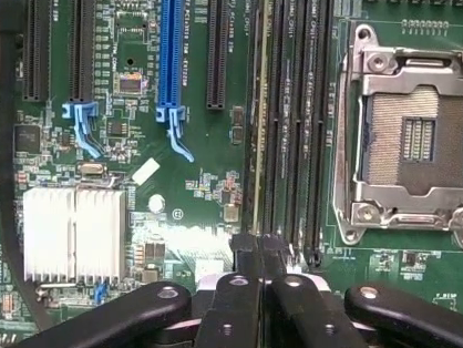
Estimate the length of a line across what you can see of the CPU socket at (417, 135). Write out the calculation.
True span ~ 8.3 cm
Opposite edges: (412, 228), (422, 50)
Span in pixels = sqrt((422 - 412)**2 + (228 - 50)**2) = 178 px
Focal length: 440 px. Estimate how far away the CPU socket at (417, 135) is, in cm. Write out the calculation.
Distance from the camera = focal length * true span / span in pixels = 440 * 8.3 / 178 = 20.5 cm
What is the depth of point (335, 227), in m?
0.208
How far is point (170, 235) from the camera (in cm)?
20.7
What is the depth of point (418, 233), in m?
0.209
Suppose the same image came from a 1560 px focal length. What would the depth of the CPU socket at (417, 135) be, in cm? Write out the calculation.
Distance from the camera = focal length * true span / span in pixels = 1560 * 8.3 / 178 = 72.7 cm
